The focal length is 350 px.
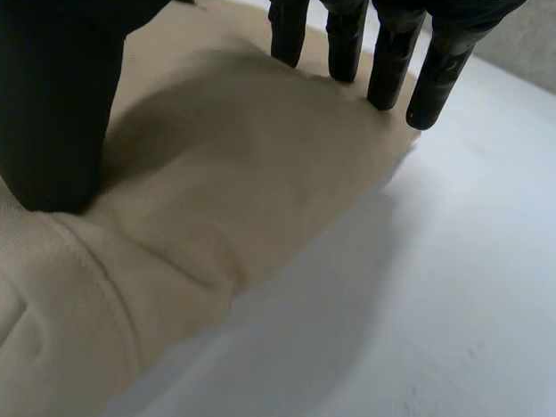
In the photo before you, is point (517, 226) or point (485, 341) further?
point (517, 226)

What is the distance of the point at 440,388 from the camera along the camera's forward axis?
12.2 centimetres

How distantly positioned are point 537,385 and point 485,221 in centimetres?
9.0

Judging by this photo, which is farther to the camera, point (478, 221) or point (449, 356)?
point (478, 221)

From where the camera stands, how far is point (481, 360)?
13.3cm

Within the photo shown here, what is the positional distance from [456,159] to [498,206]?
0.06 metres

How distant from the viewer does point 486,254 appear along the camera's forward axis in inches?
6.85

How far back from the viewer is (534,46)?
0.50 m

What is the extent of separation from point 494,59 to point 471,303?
0.53 metres

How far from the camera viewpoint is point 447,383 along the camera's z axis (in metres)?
0.12

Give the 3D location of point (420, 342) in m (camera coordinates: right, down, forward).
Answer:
(0.054, 0.051, 0.134)

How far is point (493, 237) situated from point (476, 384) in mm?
87

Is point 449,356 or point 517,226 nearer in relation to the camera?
point 449,356

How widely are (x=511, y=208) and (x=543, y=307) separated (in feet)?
0.24

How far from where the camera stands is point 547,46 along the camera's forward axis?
19.20 inches

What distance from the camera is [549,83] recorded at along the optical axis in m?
0.50

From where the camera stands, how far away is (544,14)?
0.48 m

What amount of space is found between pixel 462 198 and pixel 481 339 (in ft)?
0.32

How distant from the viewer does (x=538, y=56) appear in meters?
0.50

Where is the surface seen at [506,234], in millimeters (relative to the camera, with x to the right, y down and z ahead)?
(123, 14, 188)

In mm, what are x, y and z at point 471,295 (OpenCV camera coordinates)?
(85, 38, 154)
